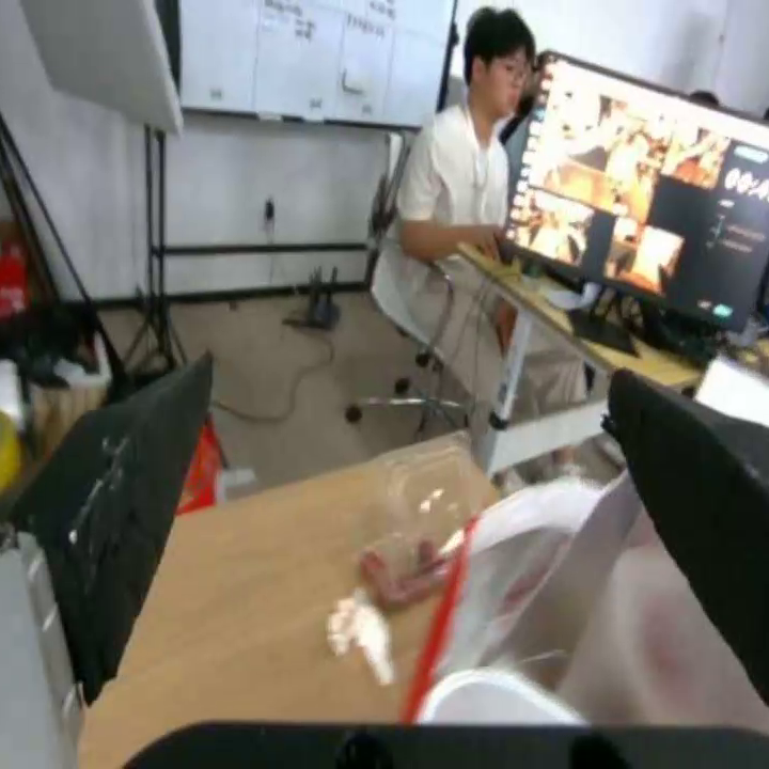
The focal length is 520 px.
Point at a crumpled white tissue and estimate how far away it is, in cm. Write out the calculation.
Location: (360, 630)
Edges: (339, 656), (388, 628)
Span in the image = √((388 − 339)² + (656 − 628)²) = 56 px
True span ≈ 5.6 cm
Depth = focal length × true span / span in the image = 520 × 5.6 / 56 = 52.0 cm
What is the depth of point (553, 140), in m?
1.26
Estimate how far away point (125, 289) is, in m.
2.73
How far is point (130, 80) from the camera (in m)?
1.35
